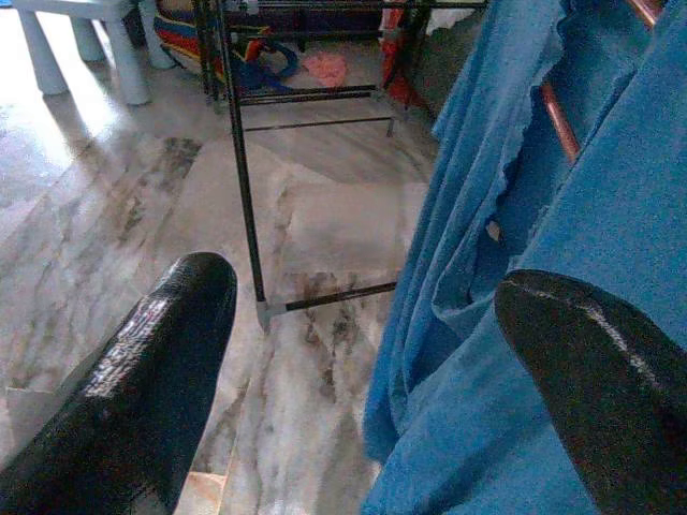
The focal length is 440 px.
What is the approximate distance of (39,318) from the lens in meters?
0.844

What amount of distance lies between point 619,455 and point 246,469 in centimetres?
75.0

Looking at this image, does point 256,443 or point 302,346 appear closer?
point 256,443

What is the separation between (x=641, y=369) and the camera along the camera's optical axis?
6.3 centimetres

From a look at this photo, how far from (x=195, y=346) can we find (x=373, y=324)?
85.0cm

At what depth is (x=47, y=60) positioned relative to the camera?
118.6cm

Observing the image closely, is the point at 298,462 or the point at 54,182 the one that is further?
the point at 54,182

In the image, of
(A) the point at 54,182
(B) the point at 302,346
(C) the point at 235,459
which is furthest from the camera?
(A) the point at 54,182

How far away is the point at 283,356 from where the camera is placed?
2.767 feet

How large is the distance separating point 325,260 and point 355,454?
42.3 centimetres

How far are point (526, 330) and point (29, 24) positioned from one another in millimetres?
1483

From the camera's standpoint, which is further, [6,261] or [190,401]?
[6,261]

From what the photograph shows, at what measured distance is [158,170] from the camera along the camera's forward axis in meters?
1.120

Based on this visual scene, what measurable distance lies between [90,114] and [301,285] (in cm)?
83.7

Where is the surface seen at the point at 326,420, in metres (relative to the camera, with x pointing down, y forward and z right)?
(0.286, 0.782, -0.041)

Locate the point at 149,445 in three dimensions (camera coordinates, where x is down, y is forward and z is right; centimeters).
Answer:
(2.7, 6.2, -2.9)

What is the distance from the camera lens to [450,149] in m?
0.350

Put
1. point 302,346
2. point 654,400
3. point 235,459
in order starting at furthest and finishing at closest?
point 302,346, point 235,459, point 654,400

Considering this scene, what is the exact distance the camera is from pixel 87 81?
4.346 ft

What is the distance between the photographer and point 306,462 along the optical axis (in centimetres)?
73.1

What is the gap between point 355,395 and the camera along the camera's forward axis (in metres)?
0.820

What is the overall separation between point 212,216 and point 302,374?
0.455 metres

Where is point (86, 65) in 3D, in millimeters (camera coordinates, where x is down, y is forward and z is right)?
(-618, 1370, -835)
